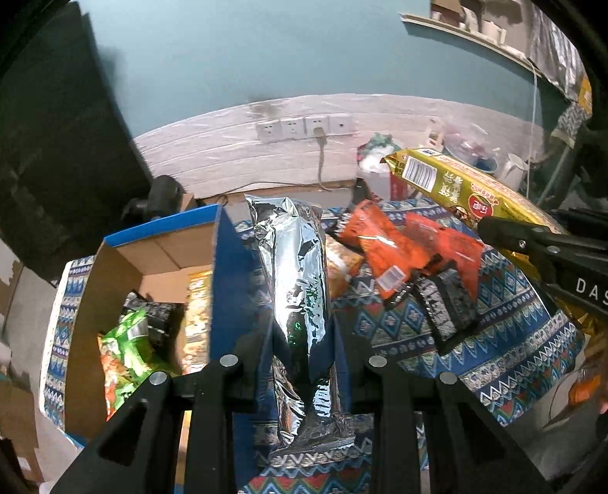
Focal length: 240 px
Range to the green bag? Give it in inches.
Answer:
Its depth is about 8.3 inches.
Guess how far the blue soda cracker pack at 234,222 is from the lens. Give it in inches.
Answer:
I can't spot any blue soda cracker pack.
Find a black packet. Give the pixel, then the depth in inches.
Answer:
442,303, 10.7 inches
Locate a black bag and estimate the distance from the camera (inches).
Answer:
151,311, 10.8 inches
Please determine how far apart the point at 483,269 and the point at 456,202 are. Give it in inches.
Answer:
Around 10.7 inches.
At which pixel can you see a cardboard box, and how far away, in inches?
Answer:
155,249, 12.2 inches
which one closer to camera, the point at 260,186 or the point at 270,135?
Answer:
The point at 270,135 is closer.
